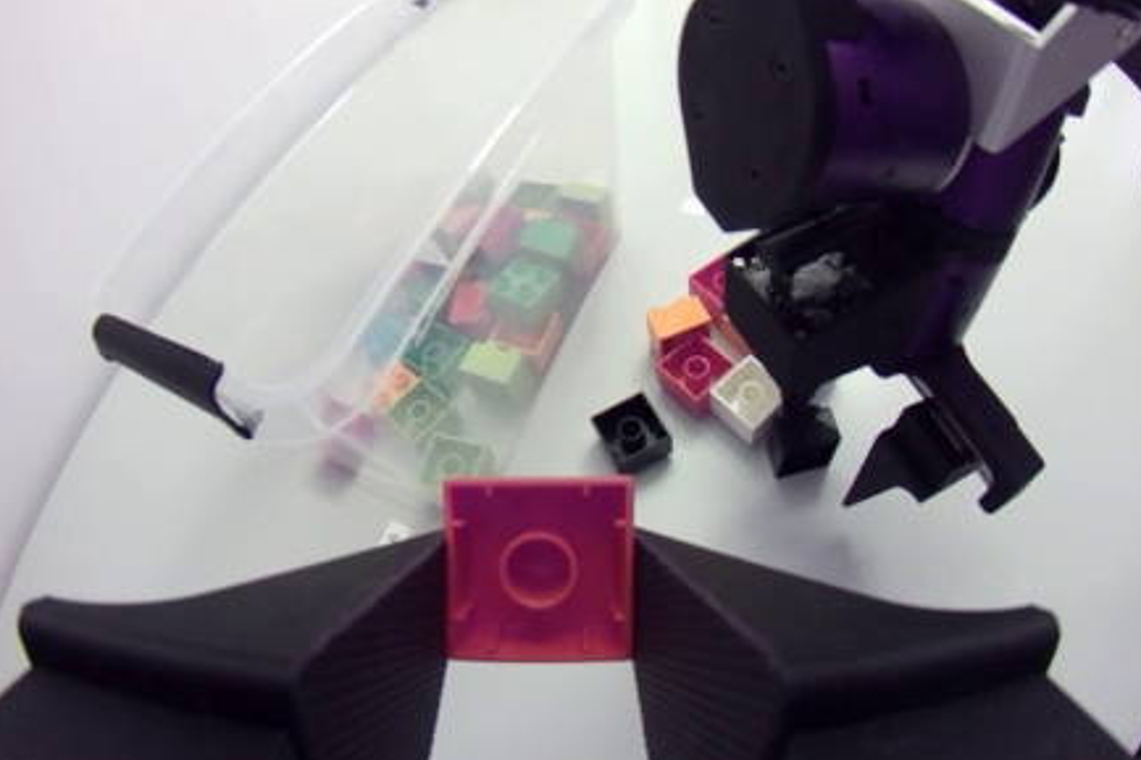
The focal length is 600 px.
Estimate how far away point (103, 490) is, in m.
0.404
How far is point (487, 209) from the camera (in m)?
0.199
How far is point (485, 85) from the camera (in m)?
0.361
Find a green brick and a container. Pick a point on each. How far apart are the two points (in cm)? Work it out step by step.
Green brick: at (529, 285), depth ≈ 28.5 cm
Container: at (356, 272), depth ≈ 37.9 cm
Offset across the image ≈ 12.0 cm
Depth offset = 37.9 - 28.5 = 9.4 cm
Straight-line distance = sqrt(offset across the image^2 + depth offset^2) = sqrt(12.0^2 + 9.4^2) = 15.2 cm
